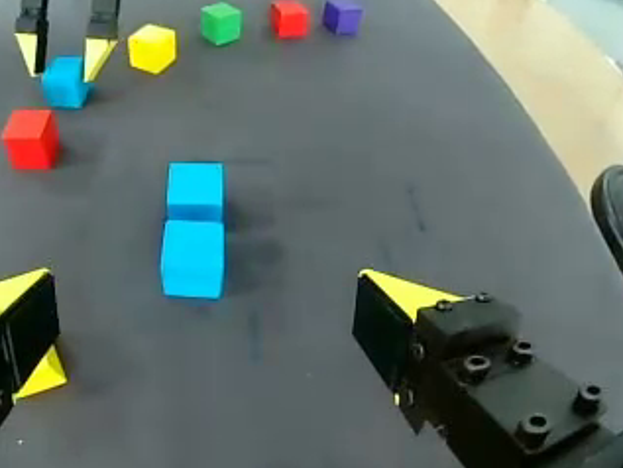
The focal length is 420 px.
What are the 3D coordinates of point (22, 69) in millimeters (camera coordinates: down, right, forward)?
(-141, -263, 291)

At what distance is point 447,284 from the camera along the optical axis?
250 millimetres

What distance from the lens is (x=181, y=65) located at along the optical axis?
1.089 feet

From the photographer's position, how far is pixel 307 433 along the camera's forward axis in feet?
0.609

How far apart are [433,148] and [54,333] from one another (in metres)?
0.298

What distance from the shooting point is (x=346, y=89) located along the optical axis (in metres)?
0.351

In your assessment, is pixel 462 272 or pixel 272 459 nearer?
pixel 272 459

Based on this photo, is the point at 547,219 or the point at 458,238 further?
the point at 547,219

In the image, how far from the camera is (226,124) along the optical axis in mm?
298

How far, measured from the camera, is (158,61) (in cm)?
31.1

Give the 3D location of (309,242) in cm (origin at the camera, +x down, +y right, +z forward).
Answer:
(0.5, -0.1, 25.0)

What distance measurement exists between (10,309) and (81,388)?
0.123 metres

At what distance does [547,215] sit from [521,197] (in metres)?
0.028

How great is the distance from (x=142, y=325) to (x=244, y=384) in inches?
2.35

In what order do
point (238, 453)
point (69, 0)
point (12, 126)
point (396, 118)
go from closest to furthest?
point (238, 453), point (12, 126), point (396, 118), point (69, 0)

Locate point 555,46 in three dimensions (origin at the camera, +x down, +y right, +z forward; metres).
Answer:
(-1.212, 1.916, 2.507)

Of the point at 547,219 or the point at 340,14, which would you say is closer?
the point at 547,219

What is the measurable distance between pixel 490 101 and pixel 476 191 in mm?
141

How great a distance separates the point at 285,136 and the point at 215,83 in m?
0.085

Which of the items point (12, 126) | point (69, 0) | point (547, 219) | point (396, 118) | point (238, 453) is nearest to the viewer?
point (238, 453)

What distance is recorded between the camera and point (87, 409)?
16.5cm

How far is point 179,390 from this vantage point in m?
0.184

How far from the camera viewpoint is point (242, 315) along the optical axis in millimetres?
215
